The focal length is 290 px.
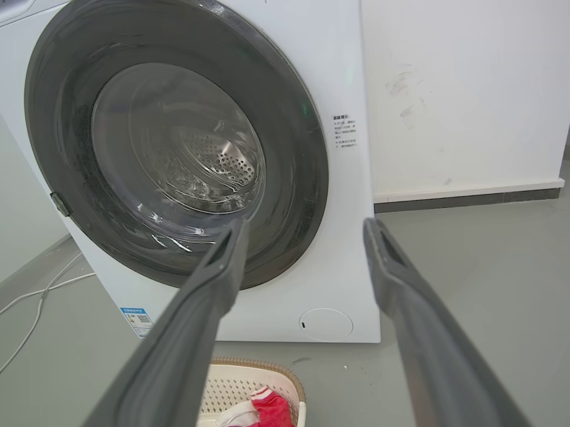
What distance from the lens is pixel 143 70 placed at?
17.06 inches

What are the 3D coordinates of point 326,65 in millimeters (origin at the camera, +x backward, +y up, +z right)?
(-368, 188, 52)

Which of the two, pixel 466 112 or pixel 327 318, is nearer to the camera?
pixel 327 318

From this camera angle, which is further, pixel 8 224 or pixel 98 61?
pixel 8 224

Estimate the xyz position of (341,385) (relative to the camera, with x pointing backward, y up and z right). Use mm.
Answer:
(-599, -356, 116)

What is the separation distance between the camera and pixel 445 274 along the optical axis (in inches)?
31.14

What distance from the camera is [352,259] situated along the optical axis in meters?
0.517

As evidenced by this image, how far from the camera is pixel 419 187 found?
1.036 m

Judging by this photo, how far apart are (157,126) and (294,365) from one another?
0.565 meters

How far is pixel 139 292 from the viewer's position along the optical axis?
0.673 metres

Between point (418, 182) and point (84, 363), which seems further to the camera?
point (418, 182)

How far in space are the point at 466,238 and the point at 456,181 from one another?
0.221m

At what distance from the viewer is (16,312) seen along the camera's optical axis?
1.043m

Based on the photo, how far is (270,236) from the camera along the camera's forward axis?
1.587ft

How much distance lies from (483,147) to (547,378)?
698 mm

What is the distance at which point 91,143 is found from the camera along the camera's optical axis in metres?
0.503

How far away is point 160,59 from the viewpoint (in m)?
0.394

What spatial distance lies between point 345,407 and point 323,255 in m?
0.307

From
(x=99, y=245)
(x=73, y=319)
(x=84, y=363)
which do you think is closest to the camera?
(x=99, y=245)

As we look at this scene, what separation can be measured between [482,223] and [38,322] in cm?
150.3

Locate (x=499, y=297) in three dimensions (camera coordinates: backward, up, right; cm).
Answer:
(-69.1, -20.8, 52.8)

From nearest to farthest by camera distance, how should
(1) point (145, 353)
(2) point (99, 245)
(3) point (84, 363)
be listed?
(1) point (145, 353) < (2) point (99, 245) < (3) point (84, 363)

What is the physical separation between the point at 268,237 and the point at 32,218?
4.027ft
